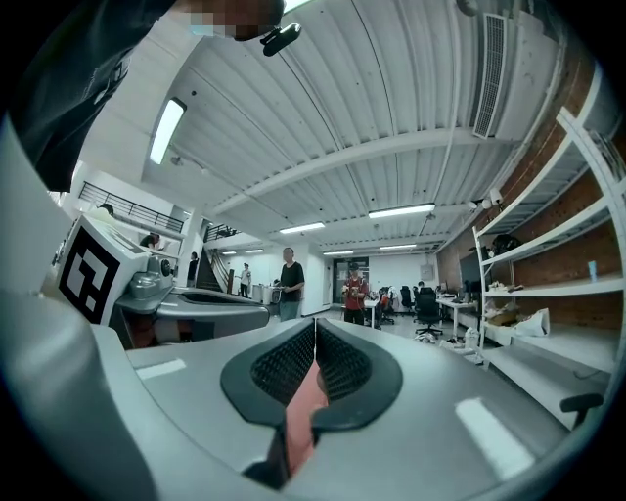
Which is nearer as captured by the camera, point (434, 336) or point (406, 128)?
point (406, 128)

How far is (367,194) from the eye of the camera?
8.522ft

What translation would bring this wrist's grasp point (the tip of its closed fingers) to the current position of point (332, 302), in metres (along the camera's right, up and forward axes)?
(0.625, -2.203, 5.547)

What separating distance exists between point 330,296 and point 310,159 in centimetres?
506.6

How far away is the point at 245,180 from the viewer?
233.5 cm

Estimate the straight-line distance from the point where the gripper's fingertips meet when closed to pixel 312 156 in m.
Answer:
2.180

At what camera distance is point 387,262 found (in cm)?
500.3

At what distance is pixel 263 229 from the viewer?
14.889 feet

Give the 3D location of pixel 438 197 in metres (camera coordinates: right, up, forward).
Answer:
(2.415, 0.975, 2.350)

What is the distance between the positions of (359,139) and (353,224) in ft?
7.469

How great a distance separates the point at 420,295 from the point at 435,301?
42.3 cm

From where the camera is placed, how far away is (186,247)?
100.87 inches

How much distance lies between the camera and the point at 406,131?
1302mm

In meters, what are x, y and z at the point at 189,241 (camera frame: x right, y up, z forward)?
(-2.777, 0.113, 2.633)

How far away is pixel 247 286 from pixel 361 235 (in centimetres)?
441.7

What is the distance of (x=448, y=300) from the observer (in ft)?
8.810

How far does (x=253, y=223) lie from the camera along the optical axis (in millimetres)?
4134

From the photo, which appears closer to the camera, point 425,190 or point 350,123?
point 350,123

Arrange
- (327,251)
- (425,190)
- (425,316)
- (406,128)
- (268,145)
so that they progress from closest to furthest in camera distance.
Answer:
(406,128)
(268,145)
(425,190)
(425,316)
(327,251)

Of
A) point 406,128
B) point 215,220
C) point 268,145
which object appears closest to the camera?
point 406,128

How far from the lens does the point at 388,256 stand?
502.4cm

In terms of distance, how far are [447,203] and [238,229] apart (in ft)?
17.159

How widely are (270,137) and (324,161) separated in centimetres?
75.3

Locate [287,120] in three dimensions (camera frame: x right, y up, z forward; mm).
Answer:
(-330, 1405, 1341)

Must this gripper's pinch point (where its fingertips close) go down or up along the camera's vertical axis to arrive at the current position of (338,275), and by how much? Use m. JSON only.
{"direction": "down", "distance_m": 1.080}

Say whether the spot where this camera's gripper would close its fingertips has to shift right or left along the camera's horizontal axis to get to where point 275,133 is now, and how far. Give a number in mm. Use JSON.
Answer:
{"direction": "left", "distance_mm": 493}

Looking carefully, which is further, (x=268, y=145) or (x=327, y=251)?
(x=327, y=251)
